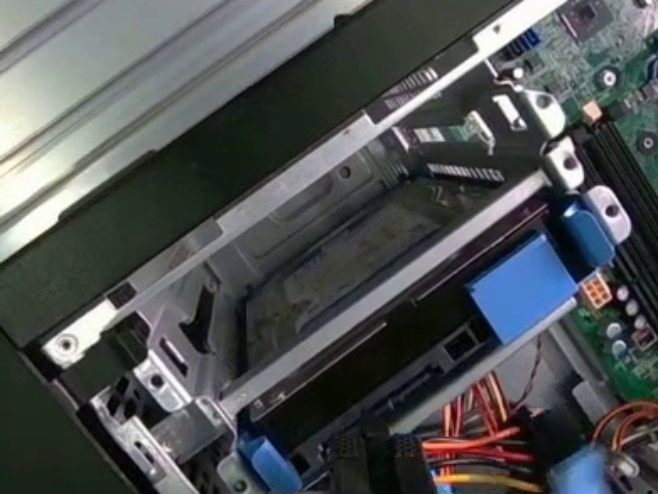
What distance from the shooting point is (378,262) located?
234mm

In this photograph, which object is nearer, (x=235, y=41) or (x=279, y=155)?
(x=279, y=155)

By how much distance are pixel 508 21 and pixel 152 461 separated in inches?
5.51

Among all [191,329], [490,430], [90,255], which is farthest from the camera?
[490,430]

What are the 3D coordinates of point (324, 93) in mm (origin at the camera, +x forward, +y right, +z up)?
(153, -1, 36)

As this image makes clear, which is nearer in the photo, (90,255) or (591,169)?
(90,255)

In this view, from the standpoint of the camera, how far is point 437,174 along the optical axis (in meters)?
0.303

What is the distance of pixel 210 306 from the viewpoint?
0.872 ft

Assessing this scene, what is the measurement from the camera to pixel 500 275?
18.2 cm

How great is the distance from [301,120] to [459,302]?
7.0 centimetres

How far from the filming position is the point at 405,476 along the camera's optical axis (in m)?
0.129

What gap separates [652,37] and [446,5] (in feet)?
0.735

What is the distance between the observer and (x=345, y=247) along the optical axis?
0.930ft

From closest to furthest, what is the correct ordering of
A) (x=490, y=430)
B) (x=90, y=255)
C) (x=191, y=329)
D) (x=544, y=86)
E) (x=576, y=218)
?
1. (x=90, y=255)
2. (x=576, y=218)
3. (x=191, y=329)
4. (x=490, y=430)
5. (x=544, y=86)

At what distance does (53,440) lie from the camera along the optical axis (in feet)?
0.517

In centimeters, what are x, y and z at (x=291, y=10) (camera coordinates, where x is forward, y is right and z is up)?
(31.8, -1.8, 11.5)

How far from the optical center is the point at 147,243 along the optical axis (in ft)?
0.500

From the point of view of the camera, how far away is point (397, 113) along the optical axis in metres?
0.162

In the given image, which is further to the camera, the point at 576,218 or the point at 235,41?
the point at 235,41

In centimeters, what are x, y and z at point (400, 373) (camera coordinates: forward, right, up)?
(18.8, 2.0, -3.5)

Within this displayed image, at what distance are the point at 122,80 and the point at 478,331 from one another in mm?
214

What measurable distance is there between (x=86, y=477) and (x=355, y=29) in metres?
0.122

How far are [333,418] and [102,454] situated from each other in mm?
61
